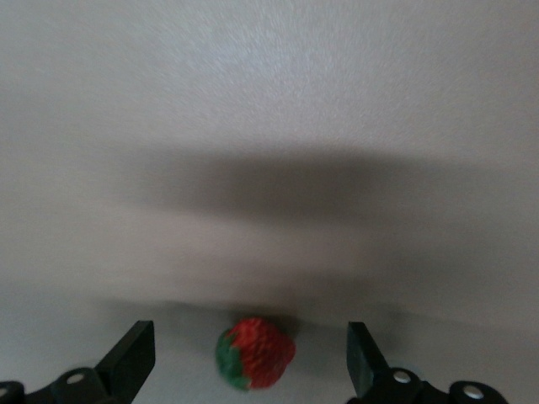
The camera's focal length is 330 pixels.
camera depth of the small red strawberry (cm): 14.3
